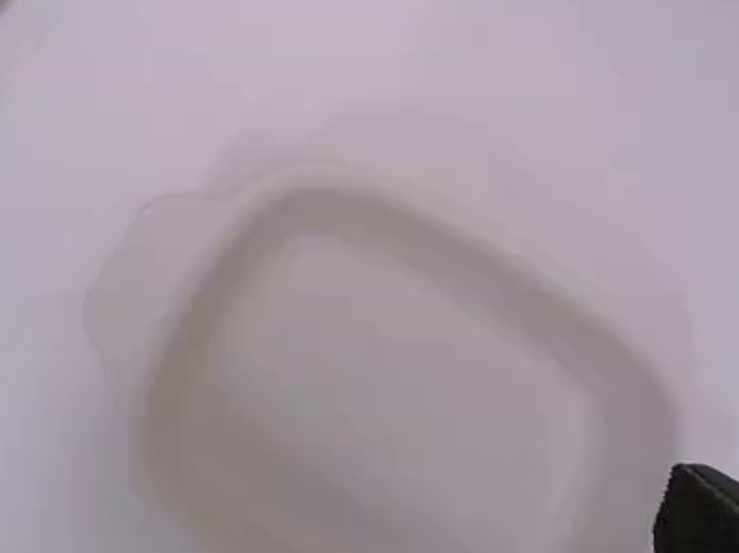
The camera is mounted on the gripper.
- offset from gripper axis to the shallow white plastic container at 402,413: right: 35 millimetres, down: 112 millimetres
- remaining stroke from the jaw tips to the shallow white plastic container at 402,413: 158 millimetres
